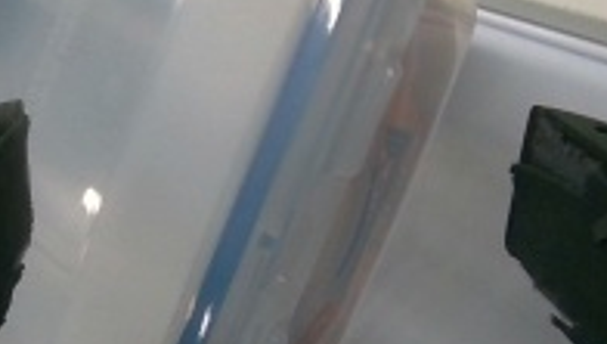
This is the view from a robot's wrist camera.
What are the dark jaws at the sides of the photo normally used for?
Gripping and picking up objects.
Tell me how far into the scene the container located at (137,54) sits, measured from the camera. (in centimeters) A rough figure will do.
12
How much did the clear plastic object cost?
I can't tell its price from the photo.
What depth would a depth sensor at the camera report for the point at (150,20) in centimeters? A rough figure will do.
12
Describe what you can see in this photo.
A translucent plastic object with a blue strip along it runs diagonally across a pale surface, with blurry orange-brown shapes showing through its side. Dark gripper fingers are visible at the left and right edges. The picture is close up and rather blurry, with a few bright reflections on the plastic.
Does the point at (462,72) sit beyond the 8 centimetres mark from the camera?
Yep.
is the point at (459,144) closer than 28 centimetres to the camera
Yep.
